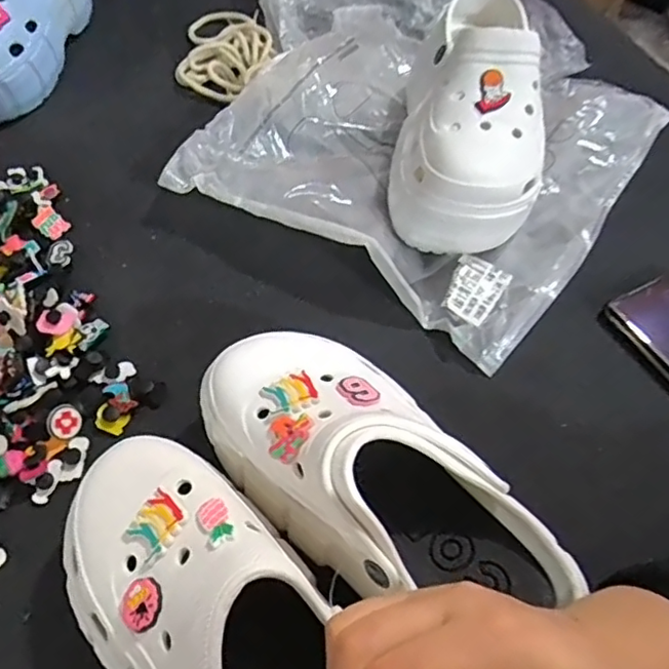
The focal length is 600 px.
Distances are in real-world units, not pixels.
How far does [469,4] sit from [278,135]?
0.656 ft

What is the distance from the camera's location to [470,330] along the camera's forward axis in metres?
0.440

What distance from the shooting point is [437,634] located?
195 mm

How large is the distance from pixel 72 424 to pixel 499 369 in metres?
0.301

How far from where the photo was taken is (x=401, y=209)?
46.6cm

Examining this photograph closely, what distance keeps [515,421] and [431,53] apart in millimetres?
319

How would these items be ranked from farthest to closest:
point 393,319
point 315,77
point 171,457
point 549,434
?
point 315,77 > point 393,319 > point 549,434 > point 171,457

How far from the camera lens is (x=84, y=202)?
1.698ft

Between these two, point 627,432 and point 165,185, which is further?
point 165,185

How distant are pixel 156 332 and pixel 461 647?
332 mm

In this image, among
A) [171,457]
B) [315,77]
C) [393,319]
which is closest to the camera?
[171,457]

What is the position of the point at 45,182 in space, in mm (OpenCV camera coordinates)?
(-264, -139, 531)

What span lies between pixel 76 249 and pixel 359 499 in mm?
343

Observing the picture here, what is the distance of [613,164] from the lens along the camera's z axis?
524 mm

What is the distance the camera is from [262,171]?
1.709 feet

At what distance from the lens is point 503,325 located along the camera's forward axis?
0.445 meters

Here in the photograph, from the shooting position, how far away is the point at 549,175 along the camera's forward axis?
51.7 centimetres

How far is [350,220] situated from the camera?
1.567 ft

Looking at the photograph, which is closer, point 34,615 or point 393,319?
point 34,615

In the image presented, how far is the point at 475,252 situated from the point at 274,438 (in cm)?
24.4

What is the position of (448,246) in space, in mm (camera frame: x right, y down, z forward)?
(85, -66, 466)

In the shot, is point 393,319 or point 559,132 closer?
point 393,319

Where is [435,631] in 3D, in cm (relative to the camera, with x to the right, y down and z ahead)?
(3.2, 9.6, 19.7)
